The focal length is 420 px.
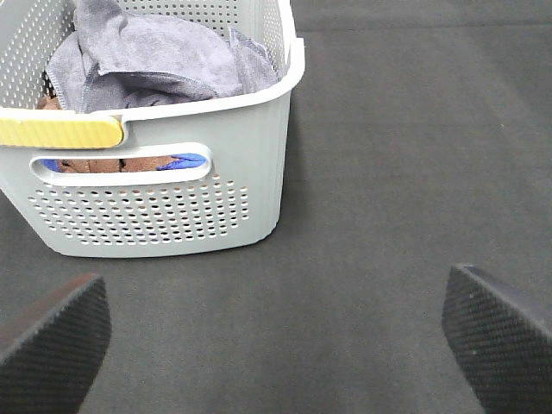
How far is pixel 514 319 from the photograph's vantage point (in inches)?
3.57

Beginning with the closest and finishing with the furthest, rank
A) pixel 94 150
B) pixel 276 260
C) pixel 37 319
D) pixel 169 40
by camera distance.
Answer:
pixel 37 319 → pixel 94 150 → pixel 276 260 → pixel 169 40

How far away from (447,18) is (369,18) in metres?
0.129

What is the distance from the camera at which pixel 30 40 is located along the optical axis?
441mm

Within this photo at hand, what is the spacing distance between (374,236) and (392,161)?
0.112 meters

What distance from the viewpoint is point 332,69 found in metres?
0.622

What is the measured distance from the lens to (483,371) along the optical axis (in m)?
0.103

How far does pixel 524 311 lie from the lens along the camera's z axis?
9.1 cm

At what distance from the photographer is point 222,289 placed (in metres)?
0.394

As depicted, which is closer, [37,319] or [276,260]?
[37,319]

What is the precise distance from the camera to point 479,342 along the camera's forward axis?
104 mm

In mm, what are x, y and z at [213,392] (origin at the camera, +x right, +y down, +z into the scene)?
(-48, 160, 337)

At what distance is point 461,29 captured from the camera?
2.278ft

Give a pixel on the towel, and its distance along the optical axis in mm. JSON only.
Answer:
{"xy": [151, 52], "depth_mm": 515}

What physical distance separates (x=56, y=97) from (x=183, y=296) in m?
0.256

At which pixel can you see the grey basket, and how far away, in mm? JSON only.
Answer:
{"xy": [173, 220], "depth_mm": 361}

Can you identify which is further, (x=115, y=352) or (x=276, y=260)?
(x=276, y=260)

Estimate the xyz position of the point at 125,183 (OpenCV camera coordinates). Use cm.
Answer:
(-10.8, -0.4, 31.0)

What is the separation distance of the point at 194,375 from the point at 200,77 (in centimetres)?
31.9
